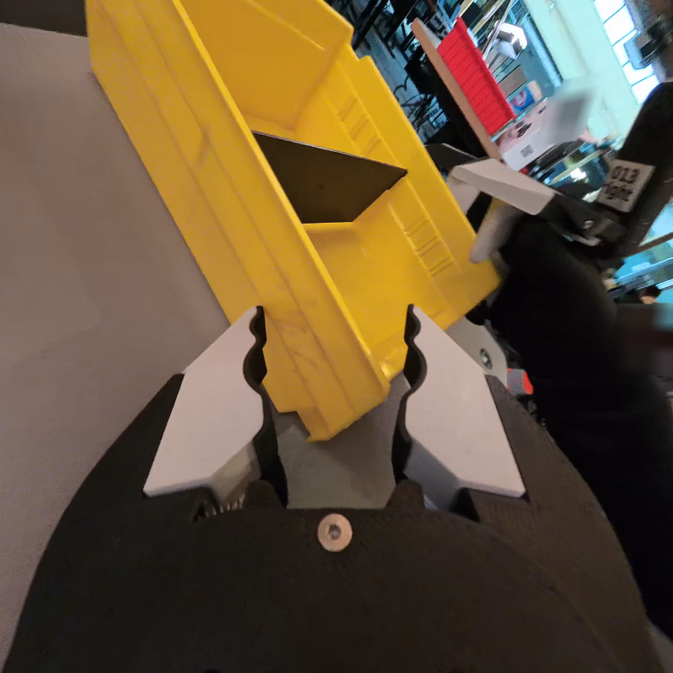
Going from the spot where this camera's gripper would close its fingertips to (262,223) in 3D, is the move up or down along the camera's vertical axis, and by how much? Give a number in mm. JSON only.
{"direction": "up", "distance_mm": 36}

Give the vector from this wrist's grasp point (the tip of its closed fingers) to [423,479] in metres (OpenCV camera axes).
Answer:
(0.021, 0.050, -0.083)

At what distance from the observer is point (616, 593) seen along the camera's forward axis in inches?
1.79

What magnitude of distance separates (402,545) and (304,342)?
102 mm

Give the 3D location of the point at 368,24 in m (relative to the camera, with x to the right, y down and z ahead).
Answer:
(0.283, -2.783, 2.520)

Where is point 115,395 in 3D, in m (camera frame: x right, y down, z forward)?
(-0.105, 0.028, 0.134)

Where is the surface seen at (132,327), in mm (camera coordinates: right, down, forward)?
(-108, -5, 149)

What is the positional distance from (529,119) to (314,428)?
5.513ft

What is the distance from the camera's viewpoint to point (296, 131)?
0.311 metres

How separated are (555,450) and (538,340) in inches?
9.21

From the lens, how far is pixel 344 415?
141mm

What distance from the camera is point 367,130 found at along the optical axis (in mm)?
272

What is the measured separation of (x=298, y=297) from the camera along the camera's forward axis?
0.430ft

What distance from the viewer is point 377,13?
2462 mm

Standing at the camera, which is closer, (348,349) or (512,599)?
(512,599)

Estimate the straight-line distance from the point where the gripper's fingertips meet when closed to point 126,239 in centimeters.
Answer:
12.9

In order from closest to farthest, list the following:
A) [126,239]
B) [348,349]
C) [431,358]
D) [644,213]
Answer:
[431,358], [348,349], [126,239], [644,213]

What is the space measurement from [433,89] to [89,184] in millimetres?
1479

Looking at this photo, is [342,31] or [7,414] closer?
[7,414]

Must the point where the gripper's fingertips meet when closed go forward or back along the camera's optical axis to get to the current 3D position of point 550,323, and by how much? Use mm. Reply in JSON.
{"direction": "forward", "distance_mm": 92}

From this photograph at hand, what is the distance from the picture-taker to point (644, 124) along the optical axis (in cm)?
19.5

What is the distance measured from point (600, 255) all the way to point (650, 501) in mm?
220

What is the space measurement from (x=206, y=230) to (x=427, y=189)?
0.656 feet

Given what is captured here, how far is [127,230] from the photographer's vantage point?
16.6cm

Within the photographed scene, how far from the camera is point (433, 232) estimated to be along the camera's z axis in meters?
0.267

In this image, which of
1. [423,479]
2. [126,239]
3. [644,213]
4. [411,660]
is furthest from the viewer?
[644,213]

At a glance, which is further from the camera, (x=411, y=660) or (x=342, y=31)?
(x=342, y=31)
